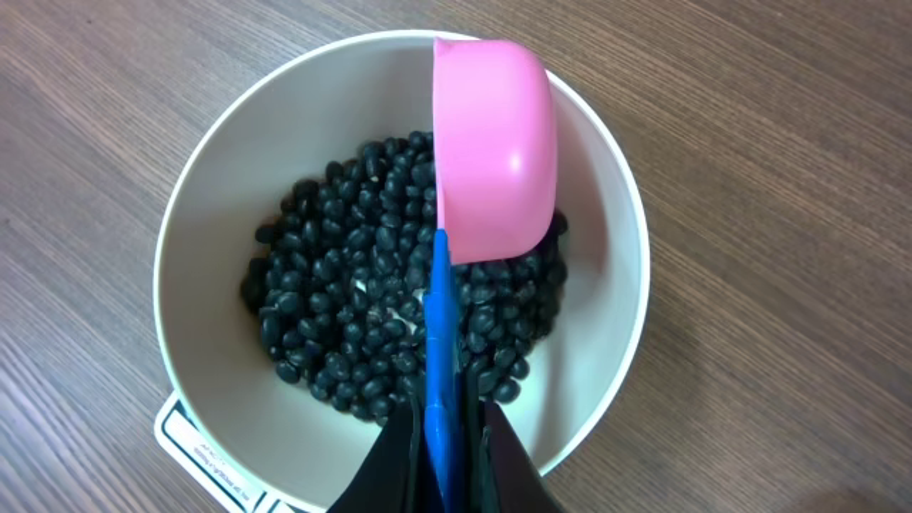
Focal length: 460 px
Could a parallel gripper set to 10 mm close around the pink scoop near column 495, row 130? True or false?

False

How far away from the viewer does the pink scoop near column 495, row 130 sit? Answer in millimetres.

Approximately 120 mm

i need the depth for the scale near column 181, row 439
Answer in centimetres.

Approximately 23.6 cm

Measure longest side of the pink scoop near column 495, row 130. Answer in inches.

Approximately 2.5 in

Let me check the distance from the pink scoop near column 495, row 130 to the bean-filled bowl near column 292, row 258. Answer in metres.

Approximately 0.119 m

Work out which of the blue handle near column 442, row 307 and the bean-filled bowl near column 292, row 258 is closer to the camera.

The blue handle

